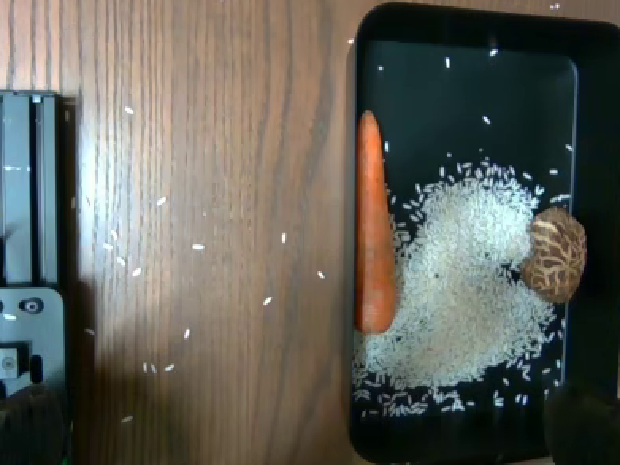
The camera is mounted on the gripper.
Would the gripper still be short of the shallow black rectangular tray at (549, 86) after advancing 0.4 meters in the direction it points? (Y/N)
N.
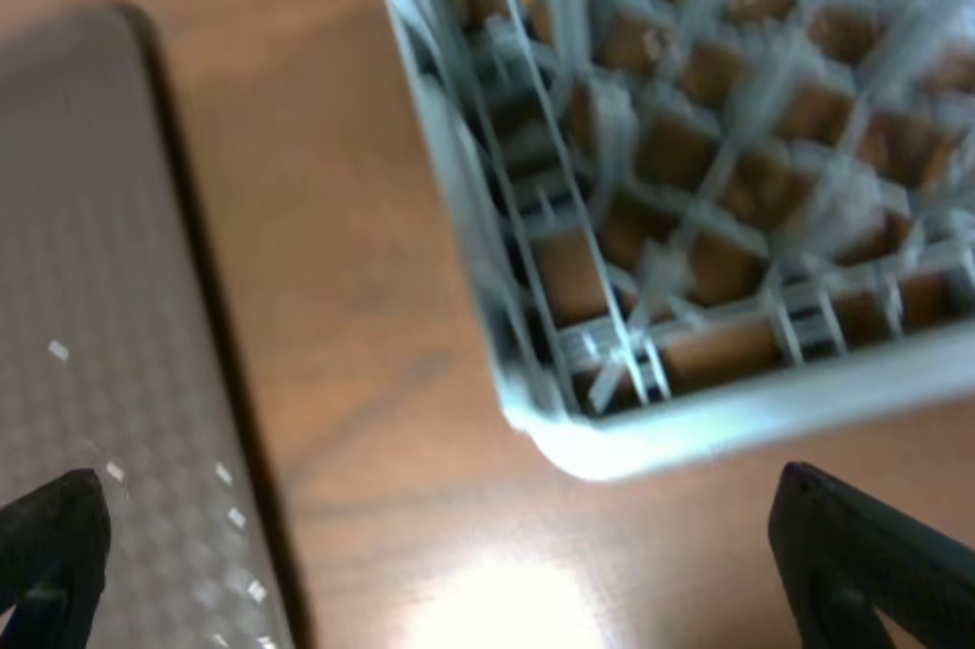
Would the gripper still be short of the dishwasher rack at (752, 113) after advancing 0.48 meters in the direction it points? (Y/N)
N.
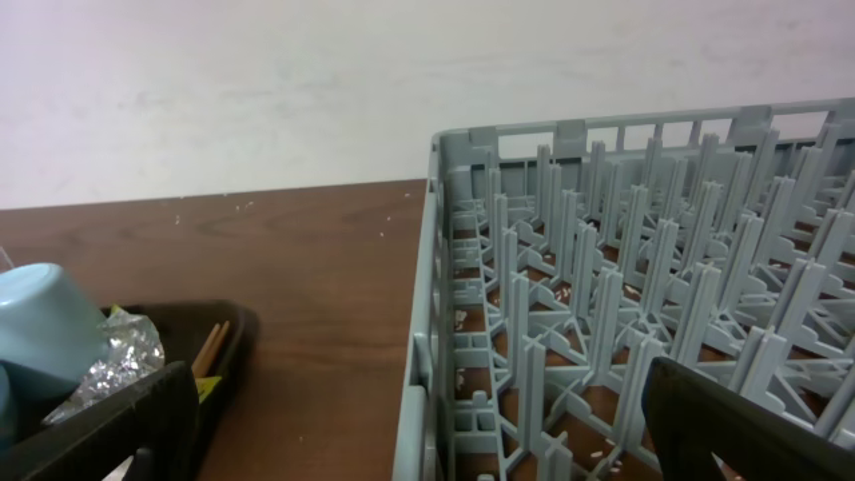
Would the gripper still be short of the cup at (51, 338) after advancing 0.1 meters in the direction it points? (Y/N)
Y.
